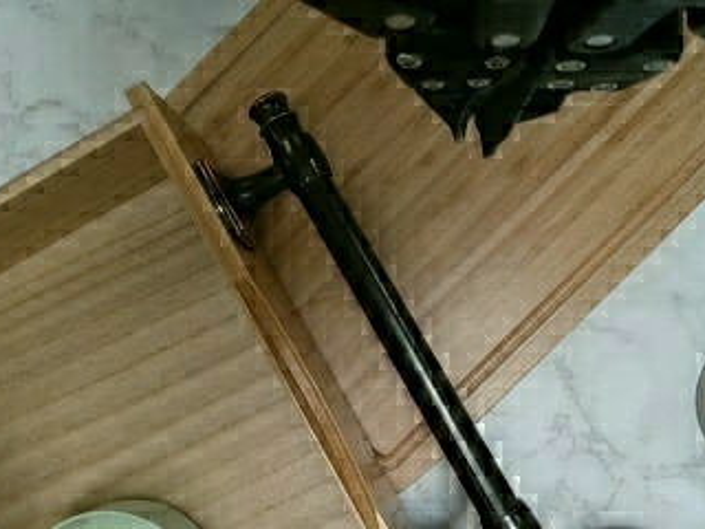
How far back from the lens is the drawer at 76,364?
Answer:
Roughly 43.1 cm from the viewpoint.
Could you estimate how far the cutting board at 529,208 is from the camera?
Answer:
It's 43.7 cm away.
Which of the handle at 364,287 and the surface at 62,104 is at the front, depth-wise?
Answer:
The handle at 364,287.
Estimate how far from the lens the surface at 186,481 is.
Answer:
Somewhere near 41.9 cm.
